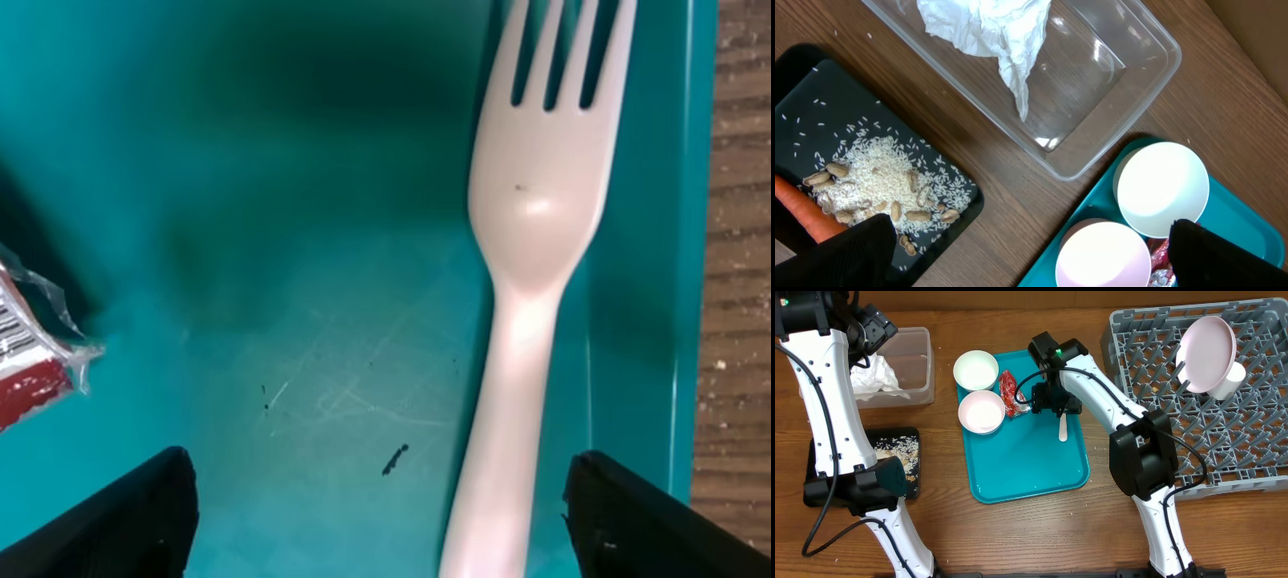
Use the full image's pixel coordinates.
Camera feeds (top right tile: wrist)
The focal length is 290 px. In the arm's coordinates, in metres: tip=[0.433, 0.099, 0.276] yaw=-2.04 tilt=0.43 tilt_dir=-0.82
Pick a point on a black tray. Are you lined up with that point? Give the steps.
Black tray: pixel (801, 101)
Spot straight below the gripper: (999, 143)
Offset right in the image ≈ -0.232 m
Offset up in the image ≈ 0.051 m
Image right, in the arm's axes = (cos(yaw), sin(yaw)) = (cos(-2.04), sin(-2.04)) = (-0.452, -0.892)
Image up, in the arm's axes = (-sin(yaw), cos(yaw)) = (0.892, -0.452)
Move = offset right * image right + offset up * image up = -0.232 * (-0.452, -0.892) + 0.051 * (0.892, -0.452) = (0.150, 0.184) m
Target = tip + move = (0.433, 0.099) + (0.150, 0.184) = (0.583, 0.283) m
Distance to move = sqrt(0.150^2 + 0.184^2) = 0.237 m
Lined up (within 0.02 m)? 0.237 >= 0.02, so no
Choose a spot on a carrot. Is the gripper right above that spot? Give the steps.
Carrot: pixel (804, 209)
Spot straight below the gripper: (999, 143)
Offset right in the image ≈ -0.223 m
Offset up in the image ≈ -0.074 m
Image right, in the arm's axes = (cos(yaw), sin(yaw)) = (cos(-2.04), sin(-2.04)) = (-0.452, -0.892)
Image up, in the arm's axes = (-sin(yaw), cos(yaw)) = (0.892, -0.452)
Move = offset right * image right + offset up * image up = -0.223 * (-0.452, -0.892) + (-0.074) * (0.892, -0.452) = (0.035, 0.232) m
Target = tip + move = (0.433, 0.099) + (0.035, 0.232) = (0.468, 0.331) m
Distance to move = sqrt(0.035^2 + 0.232^2) = 0.235 m
Lined up (within 0.02 m)? 0.235 >= 0.02, so no
